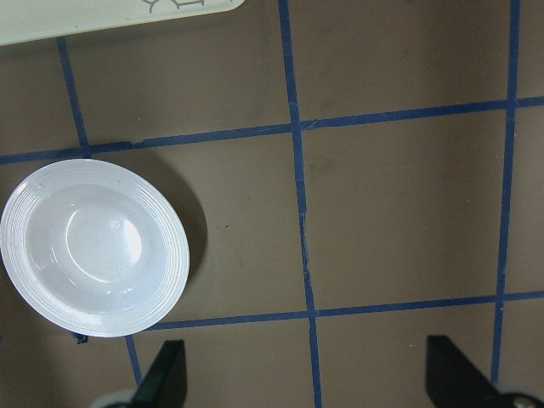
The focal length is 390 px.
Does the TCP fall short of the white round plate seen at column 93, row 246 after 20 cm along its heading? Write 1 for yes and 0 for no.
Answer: 1
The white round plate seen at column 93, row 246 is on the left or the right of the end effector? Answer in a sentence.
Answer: With the gripper as reference, the white round plate seen at column 93, row 246 sits to the left.
